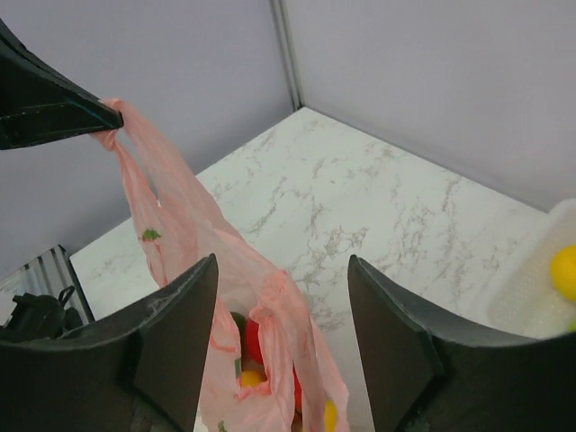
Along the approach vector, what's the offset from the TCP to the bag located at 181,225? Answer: 129mm
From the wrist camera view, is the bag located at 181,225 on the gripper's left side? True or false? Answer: true
